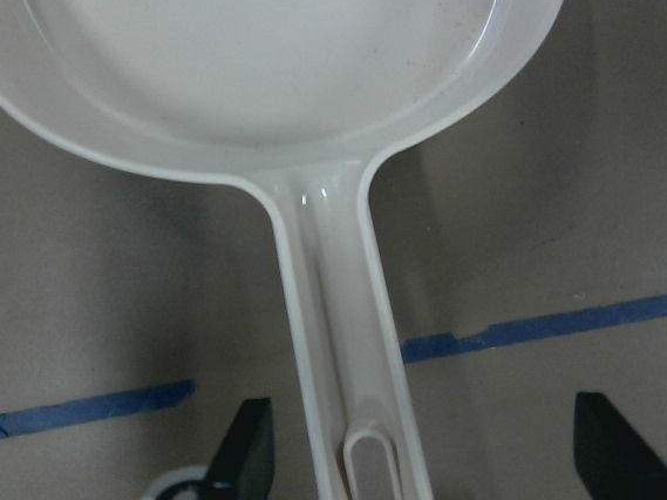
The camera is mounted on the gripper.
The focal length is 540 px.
The handle at (339,323) — how much sideways and how much up or down to line up? (in mm) Return JSON. Count right and down as positive.
Answer:
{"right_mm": -24, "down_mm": -26}
Forward distance along the gripper's axis, fingertips to the handle at (339,323)? (in mm) Return JSON.
Answer:
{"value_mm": 6}
